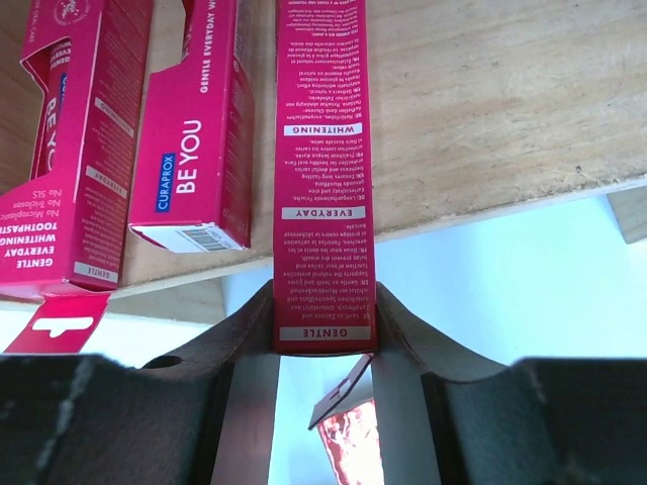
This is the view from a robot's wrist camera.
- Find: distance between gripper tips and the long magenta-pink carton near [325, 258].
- about 1.0 inches
